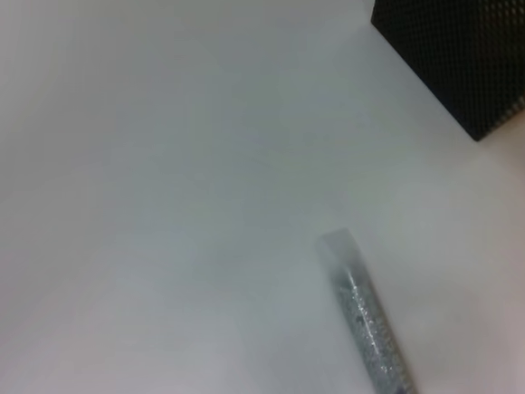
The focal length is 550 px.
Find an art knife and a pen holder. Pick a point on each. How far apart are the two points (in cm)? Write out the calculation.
Art knife: pixel (367, 322), depth ≈ 20.0 cm
Pen holder: pixel (480, 41), depth ≈ 18.3 cm
Gap across the image ≈ 10.4 cm
Depth gap = 20.0 − 18.3 = 1.7 cm
Straight-line distance = √(gap across the image² + depth gap²) = √(10.4² + 1.7²) = 10.5 cm
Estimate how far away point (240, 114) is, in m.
0.232
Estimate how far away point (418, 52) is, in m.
0.221
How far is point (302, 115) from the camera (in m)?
0.232
